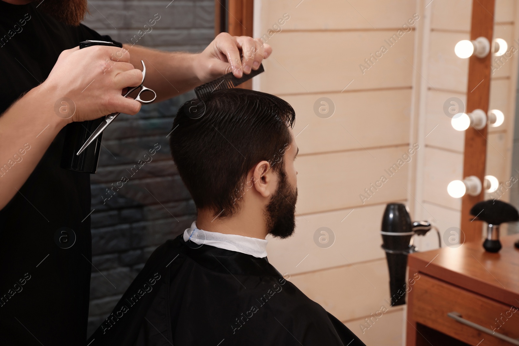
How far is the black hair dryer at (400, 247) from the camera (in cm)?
219.1
